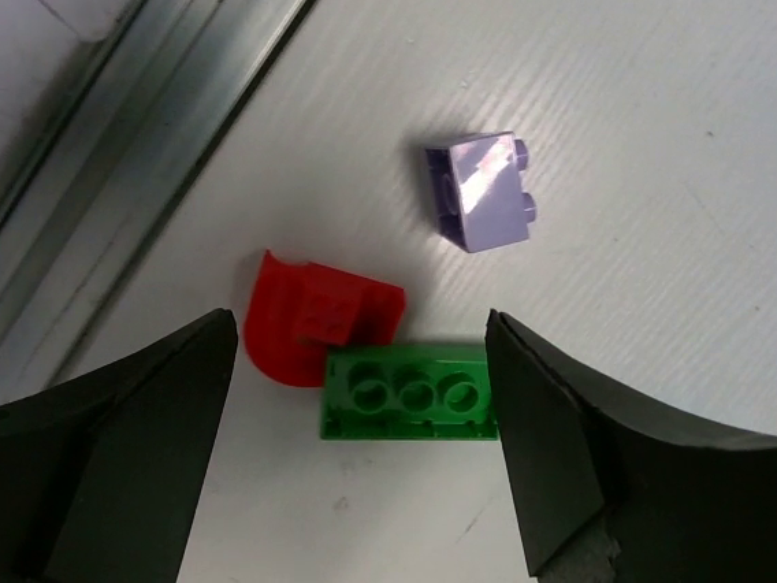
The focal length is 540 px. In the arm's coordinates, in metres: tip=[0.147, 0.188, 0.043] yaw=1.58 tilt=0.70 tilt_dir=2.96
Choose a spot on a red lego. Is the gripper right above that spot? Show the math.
Red lego: pixel (307, 308)
Where the gripper would land: (352, 302)
Error right in the picture ~ -0.014 m
Error up in the picture ~ -0.002 m
Picture right, in the arm's axes = (cos(yaw), sin(yaw)) = (cos(1.58), sin(1.58)) = (-0.009, 1.000)
Picture up, in the arm's axes = (-sin(yaw), cos(yaw)) = (-1.000, -0.009)
Move = error right * picture right + error up * picture up = -0.014 * (-0.009, 1.000) + (-0.002) * (-1.000, -0.009) = (0.002, -0.014) m
New position = tip + move = (0.147, 0.188) + (0.002, -0.014) = (0.149, 0.174) m
Distance to move = sqrt(0.002**2 + (-0.014)**2) = 0.014 m
Lined up (within 0.02 m)? 0.014 < 0.02, so yes
